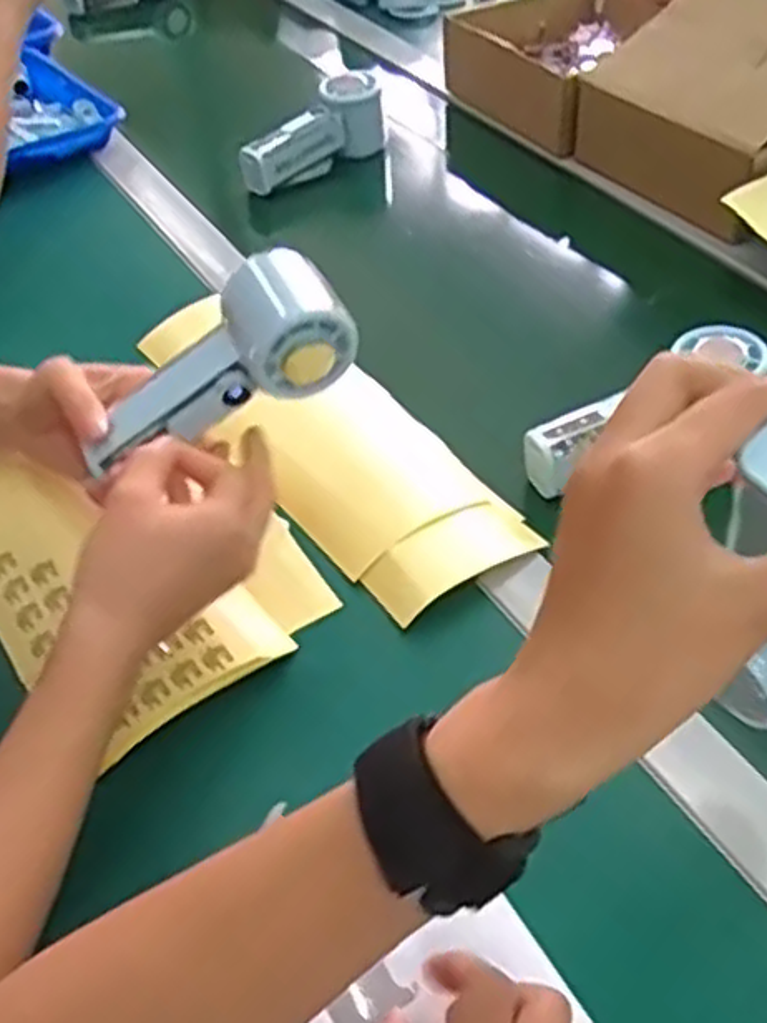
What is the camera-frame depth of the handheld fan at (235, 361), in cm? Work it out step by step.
Opposite edges: (93, 479), (312, 262)
Real size parallel to the image plane ≈ 16.2 cm
Size in the image = sqrt((312 - 93)^2 + (479 - 262)^2) = 308 px
Focal length ≈ 1010 px
Distance = focal length * real size / size in the image = 1010 * 16.2 / 308 = 53.1 cm
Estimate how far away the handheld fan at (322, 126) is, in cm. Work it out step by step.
Opposite edges: (238, 163), (383, 106)
Real size parallel to the image plane ≈ 13.7 cm
Size in the image = sqrt((383 - 238)^2 + (163 - 106)^2) = 156 px
Distance = focal length * real size / size in the image = 1010 * 13.7 / 156 = 88.7 cm
